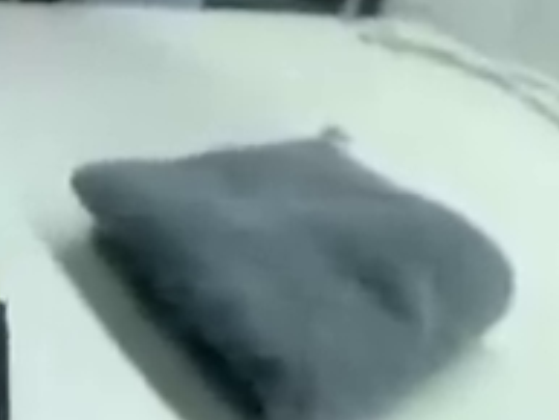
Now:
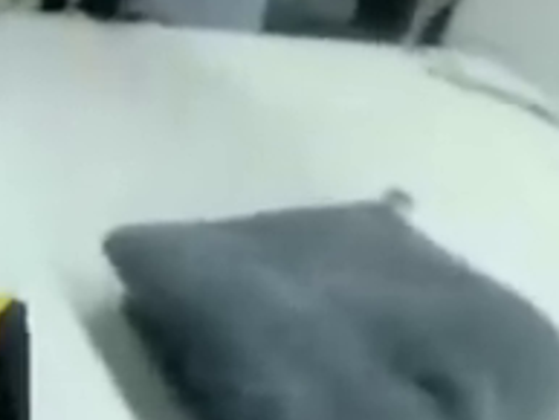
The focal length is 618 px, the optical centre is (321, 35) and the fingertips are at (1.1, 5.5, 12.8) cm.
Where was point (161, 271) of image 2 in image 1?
[126, 200]
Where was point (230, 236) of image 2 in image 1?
[186, 171]
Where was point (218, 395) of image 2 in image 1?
[183, 301]
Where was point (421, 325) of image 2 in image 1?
[361, 236]
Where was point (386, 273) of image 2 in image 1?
[328, 195]
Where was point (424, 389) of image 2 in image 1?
[366, 286]
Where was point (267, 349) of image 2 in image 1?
[226, 259]
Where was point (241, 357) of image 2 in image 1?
[202, 267]
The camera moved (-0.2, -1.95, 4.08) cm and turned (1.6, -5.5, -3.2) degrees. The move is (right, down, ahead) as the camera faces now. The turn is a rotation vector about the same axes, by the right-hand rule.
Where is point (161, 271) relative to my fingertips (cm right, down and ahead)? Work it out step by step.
Same point in image 1: (126, 200)
Lens distortion: too large to triangulate
Depth ≈ 25.3 cm
Right of the camera ≈ -7.1 cm
Down from the camera ≈ 10.5 cm
From the fingertips = (right, down, depth) - fingertips = (-7.1, 10.5, 25.3) - (1.1, 5.5, 12.8) = (-8.2, 5.0, 12.5) cm
Would the fingertips close on that exact spot? no
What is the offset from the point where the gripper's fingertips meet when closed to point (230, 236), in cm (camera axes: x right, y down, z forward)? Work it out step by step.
Same point in image 1: (186, 171)
Lens distortion: too large to triangulate
Depth ≈ 30.3 cm
Right of the camera ≈ -4.7 cm
Down from the camera ≈ 10.3 cm
From the fingertips = (right, down, depth) - fingertips = (-4.7, 10.3, 30.3) - (1.1, 5.5, 12.8) = (-5.8, 4.8, 17.5) cm
Would the fingertips close on that exact spot? no
